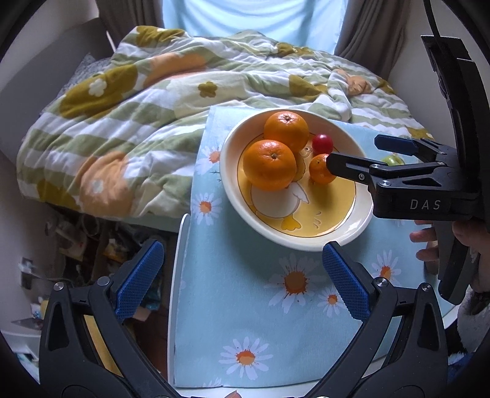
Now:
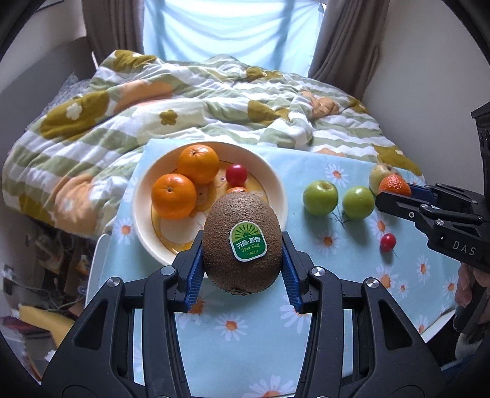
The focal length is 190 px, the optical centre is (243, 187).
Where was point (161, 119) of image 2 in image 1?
[200, 91]
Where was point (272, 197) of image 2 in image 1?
hidden
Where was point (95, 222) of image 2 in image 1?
[130, 203]
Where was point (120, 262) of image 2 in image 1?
[203, 245]
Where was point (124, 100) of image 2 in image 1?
[154, 74]
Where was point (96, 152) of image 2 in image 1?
[127, 127]
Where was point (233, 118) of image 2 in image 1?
[274, 92]
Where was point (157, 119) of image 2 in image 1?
[195, 91]
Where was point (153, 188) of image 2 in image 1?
[247, 156]
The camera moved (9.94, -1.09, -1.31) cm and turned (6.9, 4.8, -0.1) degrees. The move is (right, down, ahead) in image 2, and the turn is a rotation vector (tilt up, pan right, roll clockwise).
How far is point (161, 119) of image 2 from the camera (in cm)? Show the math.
Same point in image 1: (200, 91)
Lens distortion: too large to triangulate
Estimated depth ≈ 59.3 cm
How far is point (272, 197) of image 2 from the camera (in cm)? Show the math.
Same point in image 1: hidden, so can't triangulate
Estimated depth ≈ 25.8 cm
